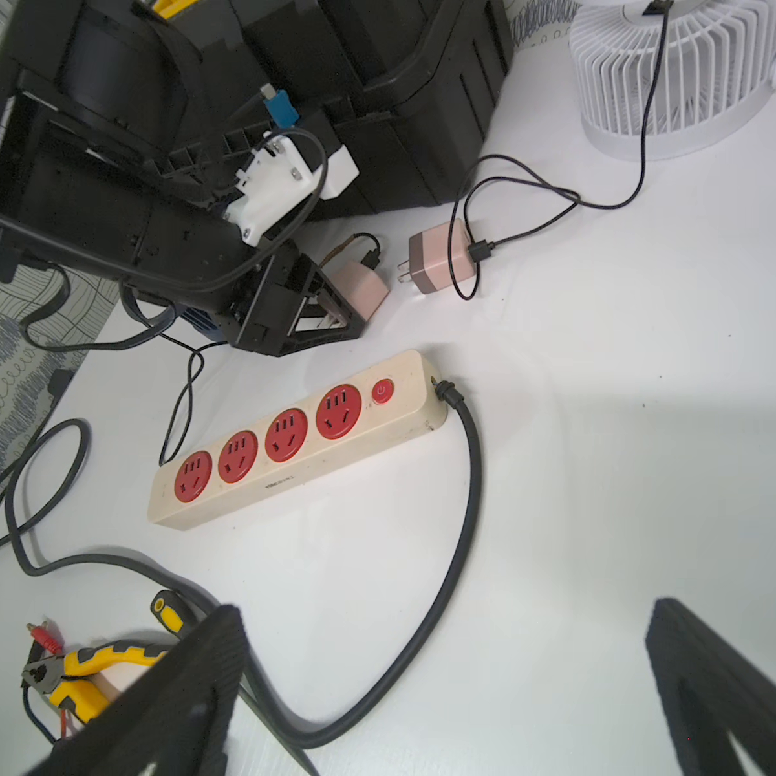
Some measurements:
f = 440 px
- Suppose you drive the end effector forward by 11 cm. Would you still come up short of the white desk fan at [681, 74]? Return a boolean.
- true
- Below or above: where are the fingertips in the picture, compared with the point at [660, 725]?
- above
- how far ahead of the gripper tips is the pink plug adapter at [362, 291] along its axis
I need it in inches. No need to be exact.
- 11 in
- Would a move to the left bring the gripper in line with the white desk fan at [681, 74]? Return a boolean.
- false
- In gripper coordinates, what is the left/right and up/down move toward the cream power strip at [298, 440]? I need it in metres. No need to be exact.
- left: 0.10 m and down: 0.08 m
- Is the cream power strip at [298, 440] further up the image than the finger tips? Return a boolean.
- true
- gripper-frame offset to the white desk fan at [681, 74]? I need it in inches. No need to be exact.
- right: 6 in, up: 5 in and forward: 10 in
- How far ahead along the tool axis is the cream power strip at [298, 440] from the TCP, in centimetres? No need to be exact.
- 19 cm
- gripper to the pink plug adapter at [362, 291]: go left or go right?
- left
